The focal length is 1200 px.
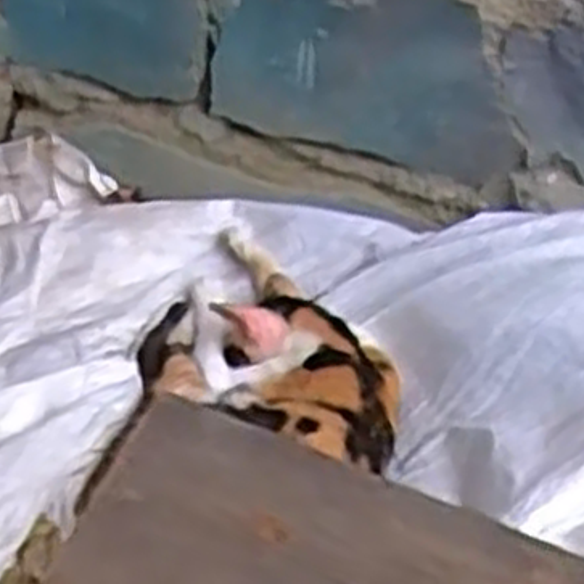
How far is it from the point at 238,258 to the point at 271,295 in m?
0.081

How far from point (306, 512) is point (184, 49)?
0.936 metres

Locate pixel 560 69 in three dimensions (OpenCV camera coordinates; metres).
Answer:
(0.230, -0.190, 1.015)

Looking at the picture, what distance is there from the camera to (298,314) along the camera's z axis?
106.7 centimetres

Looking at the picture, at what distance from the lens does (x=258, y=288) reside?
1142 millimetres

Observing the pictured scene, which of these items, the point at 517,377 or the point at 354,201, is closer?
the point at 517,377

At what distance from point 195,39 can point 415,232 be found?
0.278 meters

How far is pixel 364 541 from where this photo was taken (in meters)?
0.247

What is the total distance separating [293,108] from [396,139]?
10.4cm

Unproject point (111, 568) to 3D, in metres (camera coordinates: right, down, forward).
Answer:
(-0.036, 0.054, 0.242)

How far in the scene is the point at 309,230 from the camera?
1162 millimetres

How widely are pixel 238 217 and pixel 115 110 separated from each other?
0.555ft

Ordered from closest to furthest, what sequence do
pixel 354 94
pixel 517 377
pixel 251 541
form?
pixel 251 541, pixel 517 377, pixel 354 94

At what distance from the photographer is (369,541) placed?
0.247m

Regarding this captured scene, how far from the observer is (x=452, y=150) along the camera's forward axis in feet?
3.571

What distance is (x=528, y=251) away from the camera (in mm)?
1025

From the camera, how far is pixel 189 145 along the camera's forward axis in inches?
47.15

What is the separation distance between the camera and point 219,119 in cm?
117.4

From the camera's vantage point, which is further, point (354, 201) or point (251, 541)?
point (354, 201)

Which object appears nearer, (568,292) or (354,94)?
(568,292)

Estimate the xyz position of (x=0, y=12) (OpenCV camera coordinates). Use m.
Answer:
(-0.296, -0.284, 1.197)

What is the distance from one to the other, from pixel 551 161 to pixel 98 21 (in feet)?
1.483

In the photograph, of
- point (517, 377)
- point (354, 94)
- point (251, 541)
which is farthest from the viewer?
point (354, 94)
